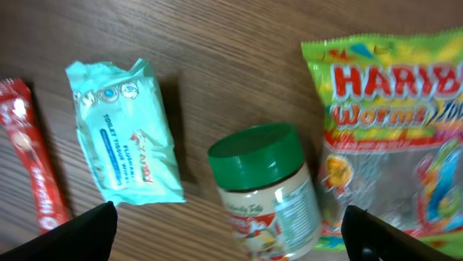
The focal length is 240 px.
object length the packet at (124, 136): 12 cm
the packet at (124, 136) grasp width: 7 cm
